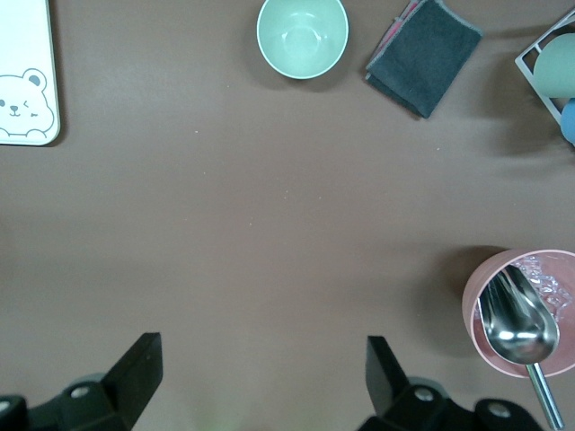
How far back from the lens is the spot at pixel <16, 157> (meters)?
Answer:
0.540
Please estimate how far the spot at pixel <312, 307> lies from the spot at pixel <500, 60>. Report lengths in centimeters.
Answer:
47.8
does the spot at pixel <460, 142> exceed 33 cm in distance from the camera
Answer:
yes
